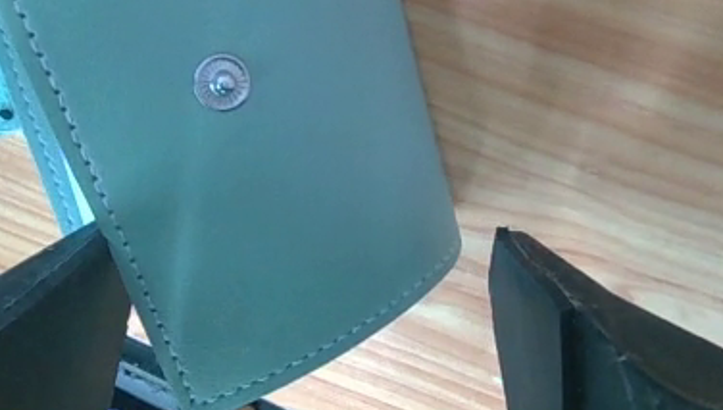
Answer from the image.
Prompt: Could you estimate how far point (114, 129) is from the camera?
Response: 12.7 centimetres

Prompt: What distance is point (716, 364) from the camera at?
Response: 8.6 centimetres

Prompt: How far is point (131, 330) from me, looking through this camera?
Response: 24.8 centimetres

Prompt: How far off is point (691, 29) from whoever took this picture?
Response: 14.6 centimetres

